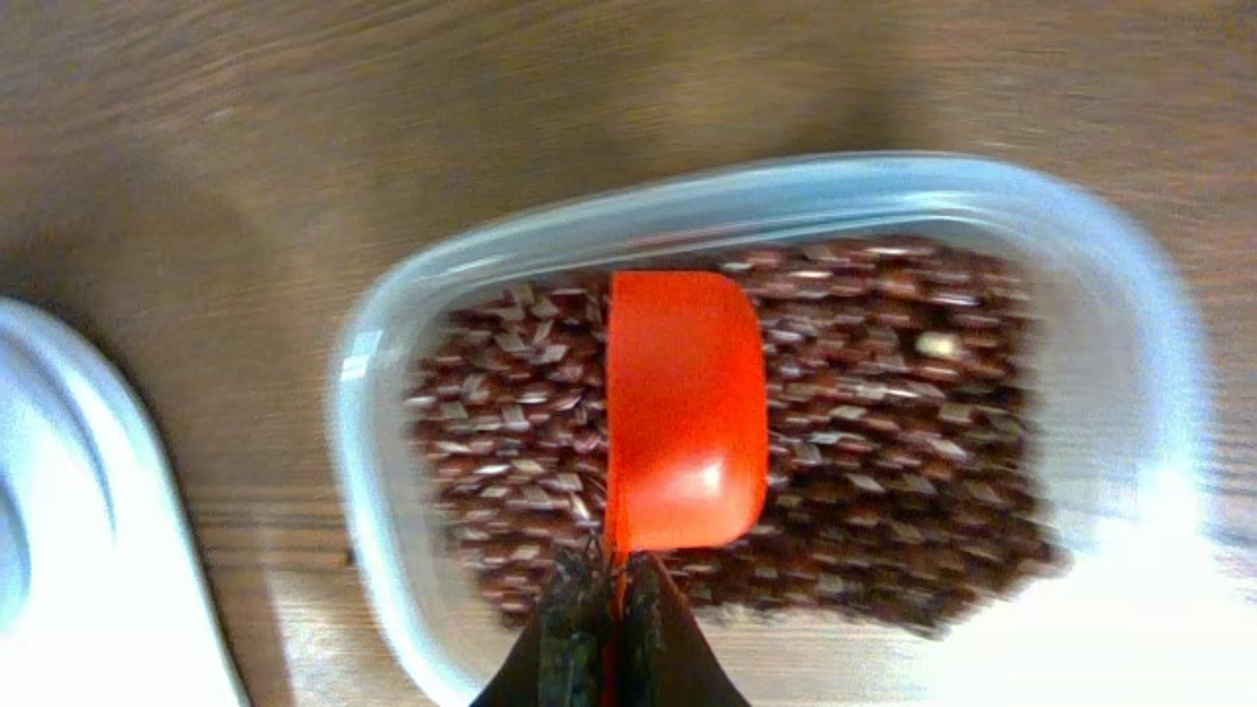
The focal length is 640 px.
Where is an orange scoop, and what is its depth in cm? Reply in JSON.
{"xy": [688, 395], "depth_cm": 10.6}
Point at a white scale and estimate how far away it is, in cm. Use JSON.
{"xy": [110, 639], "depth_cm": 25.1}
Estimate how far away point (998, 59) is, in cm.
16.0
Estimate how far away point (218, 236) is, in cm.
23.0
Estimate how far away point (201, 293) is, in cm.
23.7
